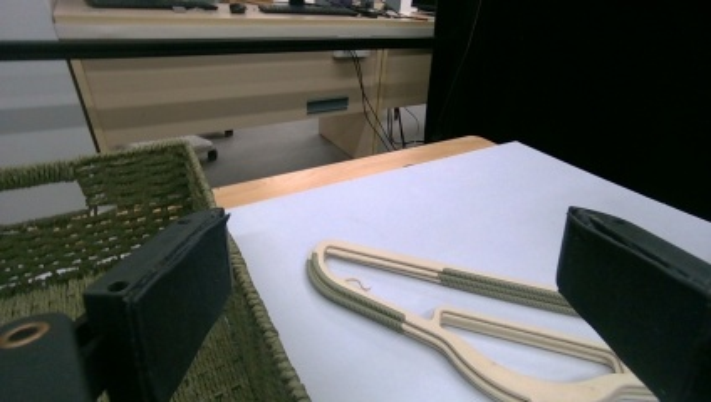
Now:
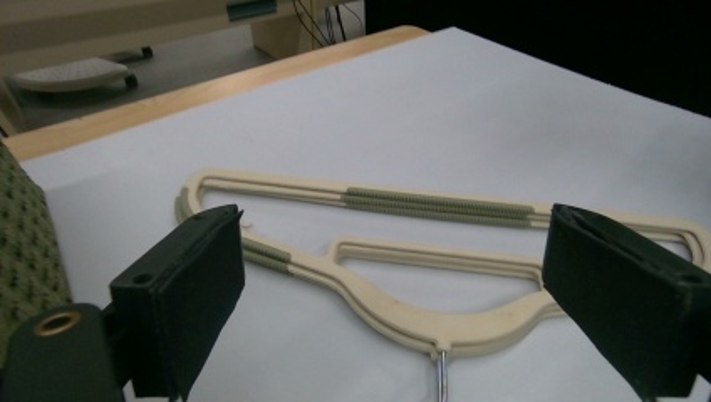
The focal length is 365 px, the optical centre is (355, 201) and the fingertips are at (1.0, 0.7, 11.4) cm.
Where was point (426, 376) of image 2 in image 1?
out of view
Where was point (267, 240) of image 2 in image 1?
[384, 301]
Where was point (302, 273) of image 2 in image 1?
[414, 332]
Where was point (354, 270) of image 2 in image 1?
[455, 334]
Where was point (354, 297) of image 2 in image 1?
[458, 355]
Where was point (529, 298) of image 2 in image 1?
[606, 378]
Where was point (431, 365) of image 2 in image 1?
out of view
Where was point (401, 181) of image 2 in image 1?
[485, 268]
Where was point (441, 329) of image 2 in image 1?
[534, 391]
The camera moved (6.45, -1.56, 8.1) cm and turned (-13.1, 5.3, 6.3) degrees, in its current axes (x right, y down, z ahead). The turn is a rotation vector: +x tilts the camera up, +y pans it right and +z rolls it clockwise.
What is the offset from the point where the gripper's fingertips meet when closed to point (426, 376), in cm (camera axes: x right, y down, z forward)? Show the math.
Match in image 1: out of view, so can't triangulate
Depth ≈ 20.9 cm
Right of the camera = (x − centre x) × depth / focal length = (426 − 355) × 20.9 / 365 = 4.1 cm
Down from the camera = (y − centre y) × depth / focal length = (376 − 201) × 20.9 / 365 = 10.0 cm
Offset = (right, down, depth) − fingertips = (4.1, 10.0, 20.9) − (1.0, 0.7, 11.4) = (3.1, 9.3, 9.5) cm
Would the fingertips close on that exact spot? no
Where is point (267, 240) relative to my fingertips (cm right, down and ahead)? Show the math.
Match in image 1: (384, 301)
Lens distortion: small
With the camera's turn undone = (384, 301) rotated by (13.1, -5.3, -6.3) degrees = (356, 213)
Disparity in x = 356 − 267 = 89 px
Pixels from centre = 356 − 355 = 1 px
Depth = (focal length × move right − pixels from centre × move ahead) / disparity = (365 × 6.45 − 1 × 8.1) / 89 = (2354.25 − 8.1) / 89 = 2346.15 / 89 = 26.4 cm
Right of the camera = (x − centre x) × depth / focal length = (267 − 355) × 26.4 / 365 = -6.4 cm
Down from the camera = (y − centre y) × depth / focal length = (240 − 201) × 26.4 / 365 = 2.8 cm
Offset = (right, down, depth) − fingertips = (-6.4, 2.8, 26.4) − (1.0, 0.7, 11.4) = (-7.4, 2.1, 15.0) cm
Would the fingertips close on that exact spot? no
